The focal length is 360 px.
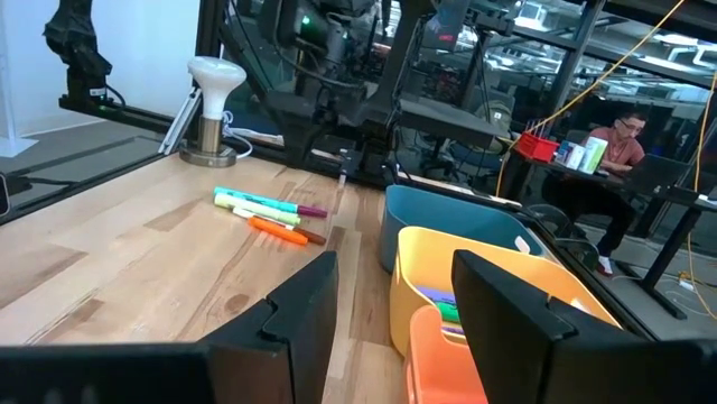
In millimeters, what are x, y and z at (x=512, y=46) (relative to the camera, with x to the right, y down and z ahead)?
(1321, -1360, 3141)

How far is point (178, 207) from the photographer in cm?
48.1

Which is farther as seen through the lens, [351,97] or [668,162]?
[668,162]

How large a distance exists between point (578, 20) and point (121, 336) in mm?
3763

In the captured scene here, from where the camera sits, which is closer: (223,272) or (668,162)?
(223,272)

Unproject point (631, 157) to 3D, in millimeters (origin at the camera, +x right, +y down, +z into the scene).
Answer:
(1573, -265, 2093)

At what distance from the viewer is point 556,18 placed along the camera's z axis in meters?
3.029

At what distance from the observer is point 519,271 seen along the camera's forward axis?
1.378ft

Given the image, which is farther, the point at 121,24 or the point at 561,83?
the point at 561,83

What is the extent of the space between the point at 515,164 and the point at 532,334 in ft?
8.328

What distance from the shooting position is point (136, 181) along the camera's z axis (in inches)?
20.37

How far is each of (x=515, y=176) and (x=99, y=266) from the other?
2458 mm

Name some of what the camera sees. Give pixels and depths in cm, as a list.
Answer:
- markers [267,213]: 50.5 cm

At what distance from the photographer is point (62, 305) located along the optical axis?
28.8cm

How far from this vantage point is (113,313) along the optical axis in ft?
0.964

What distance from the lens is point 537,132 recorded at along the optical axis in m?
2.344

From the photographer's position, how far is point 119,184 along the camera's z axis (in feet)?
1.621

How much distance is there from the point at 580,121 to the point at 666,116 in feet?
2.417
